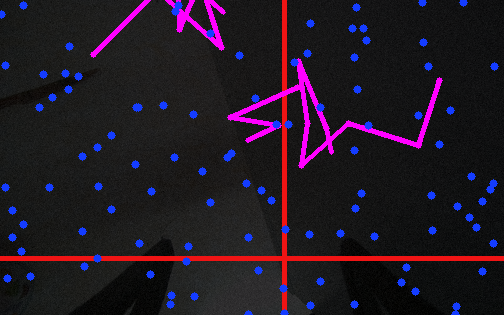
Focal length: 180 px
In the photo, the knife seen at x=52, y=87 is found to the left of the gripper.
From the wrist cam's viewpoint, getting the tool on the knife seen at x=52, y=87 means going up.
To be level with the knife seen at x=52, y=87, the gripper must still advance 0.26 metres.
